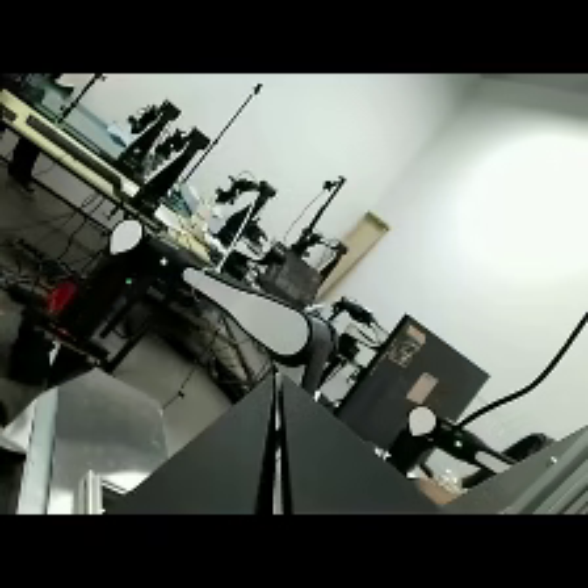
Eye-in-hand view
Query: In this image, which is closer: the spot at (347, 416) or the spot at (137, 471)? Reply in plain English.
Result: That would be the spot at (137, 471).
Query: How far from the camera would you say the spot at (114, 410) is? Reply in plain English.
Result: Depth: 1.186 m.
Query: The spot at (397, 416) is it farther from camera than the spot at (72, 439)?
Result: Yes.
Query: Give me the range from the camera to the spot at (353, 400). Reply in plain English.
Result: 1.562 m.
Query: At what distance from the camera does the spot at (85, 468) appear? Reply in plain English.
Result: Approximately 0.959 m.
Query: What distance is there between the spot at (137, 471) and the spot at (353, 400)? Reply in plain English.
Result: Close to 0.651 m.
